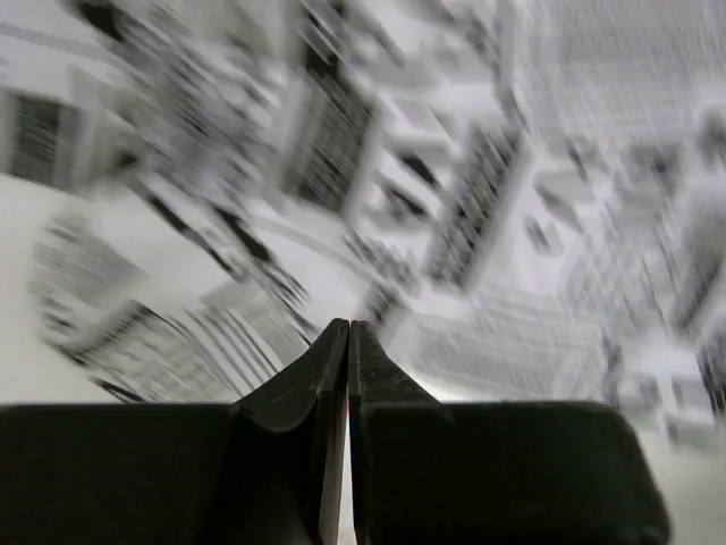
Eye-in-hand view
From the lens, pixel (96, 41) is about 24.9 centimetres away.
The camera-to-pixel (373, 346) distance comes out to 11.3 centimetres.
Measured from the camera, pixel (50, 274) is 28.5 centimetres away.
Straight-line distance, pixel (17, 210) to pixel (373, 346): 27.6 centimetres.
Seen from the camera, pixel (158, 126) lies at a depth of 26.4 centimetres.
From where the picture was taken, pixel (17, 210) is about 27.2 centimetres away.
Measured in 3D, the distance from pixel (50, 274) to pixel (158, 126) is 12.1 centimetres.
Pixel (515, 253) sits 30.1 centimetres from the camera.
